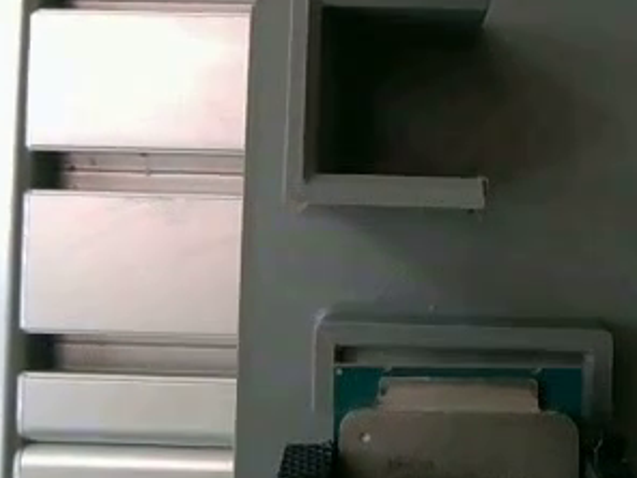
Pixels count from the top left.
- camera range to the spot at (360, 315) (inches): 7
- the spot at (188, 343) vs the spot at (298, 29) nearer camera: spot at (298, 29)
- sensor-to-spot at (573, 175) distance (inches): 7
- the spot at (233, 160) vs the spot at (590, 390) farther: spot at (233, 160)
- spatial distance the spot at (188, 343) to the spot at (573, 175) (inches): 4
